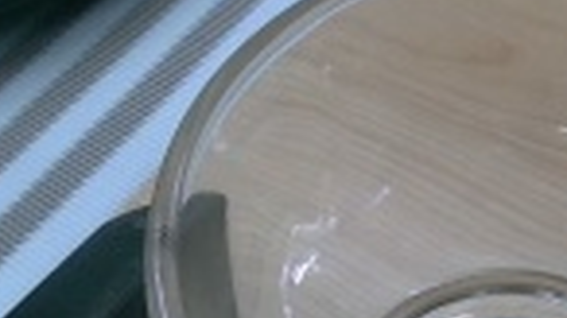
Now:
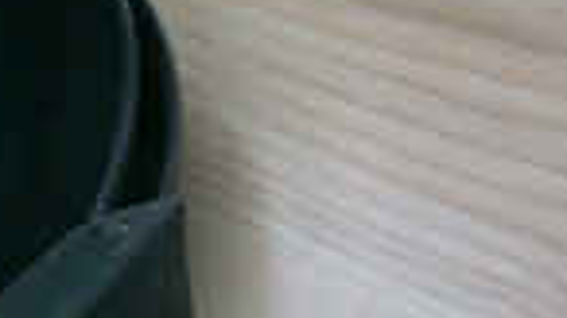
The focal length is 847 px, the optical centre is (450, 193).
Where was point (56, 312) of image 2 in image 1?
on the gripper
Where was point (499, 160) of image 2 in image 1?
out of view
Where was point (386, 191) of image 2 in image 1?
out of view
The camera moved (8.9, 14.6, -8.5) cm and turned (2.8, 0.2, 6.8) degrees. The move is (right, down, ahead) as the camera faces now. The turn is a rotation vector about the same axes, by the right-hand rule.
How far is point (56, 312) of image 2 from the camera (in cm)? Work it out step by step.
In image 1: it moves with the camera, so can't triangulate
Depth by eye ≈ 7.1 cm
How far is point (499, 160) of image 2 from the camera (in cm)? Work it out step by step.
In image 1: out of view, so can't triangulate
Depth by eye ≈ 17.8 cm
